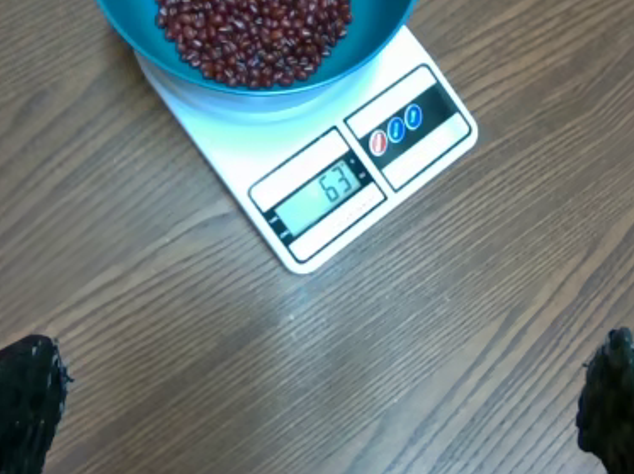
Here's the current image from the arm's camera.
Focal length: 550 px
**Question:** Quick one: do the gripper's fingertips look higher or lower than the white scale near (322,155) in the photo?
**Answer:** lower

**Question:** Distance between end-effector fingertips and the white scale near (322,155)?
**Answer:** 24.0 cm

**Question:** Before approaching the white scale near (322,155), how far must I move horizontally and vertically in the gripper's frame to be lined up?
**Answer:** 0.7 cm left, 6.4 cm down

